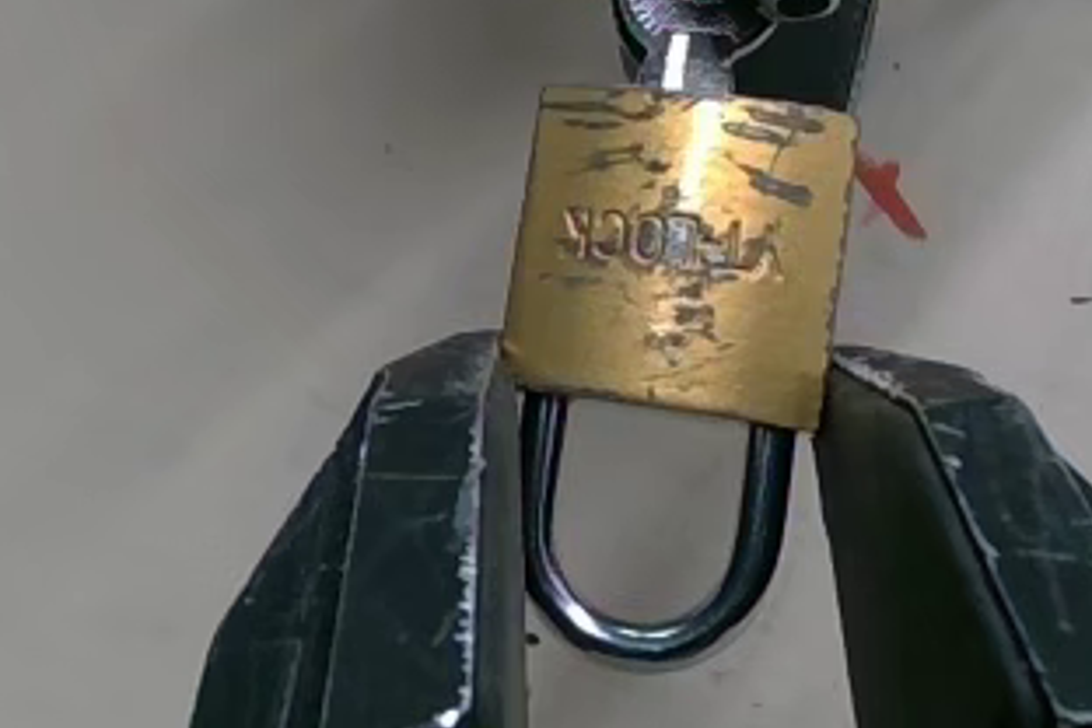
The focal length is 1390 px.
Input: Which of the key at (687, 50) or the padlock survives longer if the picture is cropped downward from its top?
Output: the padlock
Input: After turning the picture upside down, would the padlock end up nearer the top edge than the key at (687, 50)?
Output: yes
